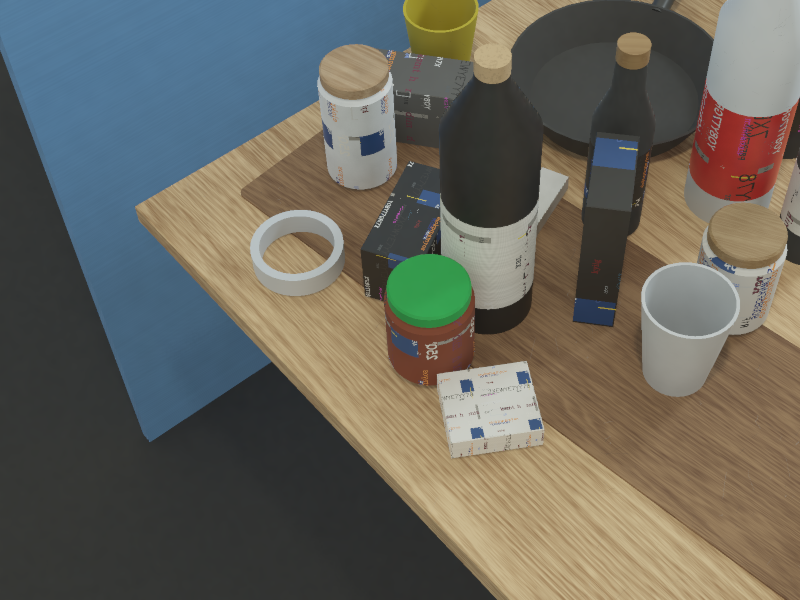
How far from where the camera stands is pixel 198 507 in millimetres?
1956

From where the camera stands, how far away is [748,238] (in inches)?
44.64

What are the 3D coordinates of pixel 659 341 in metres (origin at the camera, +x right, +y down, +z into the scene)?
(0.226, 0.036, 1.102)

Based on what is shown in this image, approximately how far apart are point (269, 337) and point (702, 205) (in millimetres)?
458

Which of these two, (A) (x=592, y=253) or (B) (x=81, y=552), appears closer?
(A) (x=592, y=253)

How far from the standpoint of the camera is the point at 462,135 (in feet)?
3.401

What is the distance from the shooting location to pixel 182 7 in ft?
4.987

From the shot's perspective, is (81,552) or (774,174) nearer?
(774,174)

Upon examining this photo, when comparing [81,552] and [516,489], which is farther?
[81,552]

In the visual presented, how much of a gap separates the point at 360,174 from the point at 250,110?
0.441 metres

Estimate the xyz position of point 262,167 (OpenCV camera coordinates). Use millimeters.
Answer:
(-149, -144, 1374)

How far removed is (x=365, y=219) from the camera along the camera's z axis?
1318 millimetres

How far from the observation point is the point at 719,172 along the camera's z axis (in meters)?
1.242

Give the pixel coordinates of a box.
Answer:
[605,228]

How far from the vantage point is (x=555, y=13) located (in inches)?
56.96

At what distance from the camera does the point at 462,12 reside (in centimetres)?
141.0

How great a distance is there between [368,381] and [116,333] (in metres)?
0.722

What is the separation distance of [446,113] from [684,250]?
34.7 centimetres
